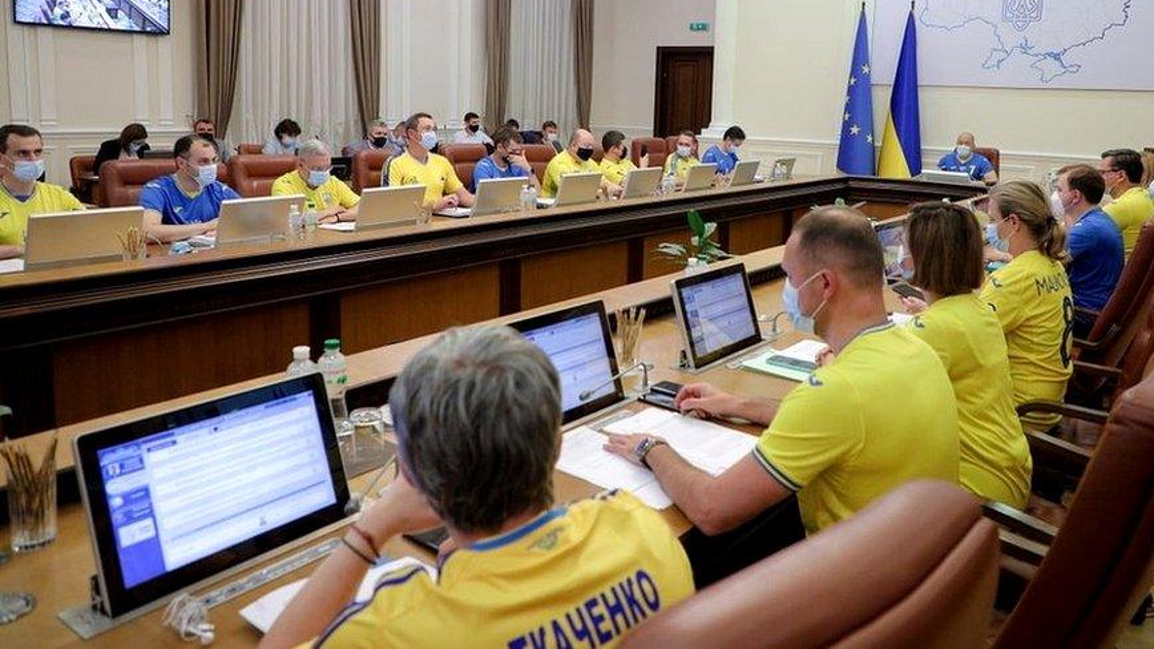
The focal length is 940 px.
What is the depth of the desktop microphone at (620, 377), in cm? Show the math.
Opposite edges: (579, 393), (649, 373)
Physical span across the view ≈ 17.2 cm
Span in the image = √((649 − 579)² + (393 − 373)²) = 73 px
Distance = focal length × physical span / span in the image = 940 × 17.2 / 73 = 221.5 cm
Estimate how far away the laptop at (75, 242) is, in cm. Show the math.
Opposite edges: (24, 243), (142, 231)
Physical span across the view ≈ 38.4 cm
Span in the image = √((142 − 24)² + (243 − 231)²) = 119 px
Distance = focal length × physical span / span in the image = 940 × 38.4 / 119 = 303.3 cm
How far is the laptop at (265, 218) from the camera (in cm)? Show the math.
Opposite edges: (218, 217), (301, 211)
Physical span across the view ≈ 31.5 cm
Span in the image = √((301 − 218)² + (217 − 211)²) = 83 px
Distance = focal length × physical span / span in the image = 940 × 31.5 / 83 = 356.7 cm
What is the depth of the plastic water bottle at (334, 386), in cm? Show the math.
Opposite edges: (325, 340), (351, 429)
Physical span across the view ≈ 19.1 cm
Span in the image = √((351 − 325)² + (429 − 340)²) = 93 px
Distance = focal length × physical span / span in the image = 940 × 19.1 / 93 = 193.1 cm
